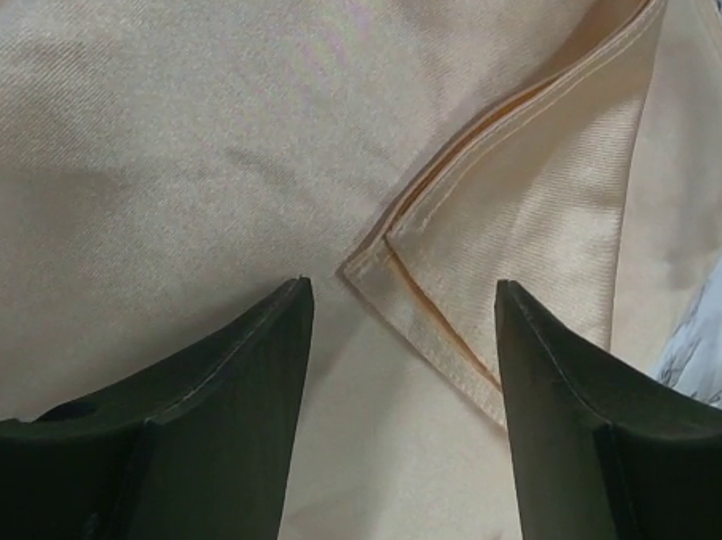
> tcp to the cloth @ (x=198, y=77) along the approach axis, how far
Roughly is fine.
That'd be 3 cm.
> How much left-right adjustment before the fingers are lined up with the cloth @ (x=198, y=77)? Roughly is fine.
I'd say 4 cm to the left.
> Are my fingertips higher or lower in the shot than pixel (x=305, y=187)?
The fingertips are lower in the shot.
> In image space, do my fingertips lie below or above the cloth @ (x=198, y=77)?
The fingertips appear below the cloth @ (x=198, y=77) in the image.
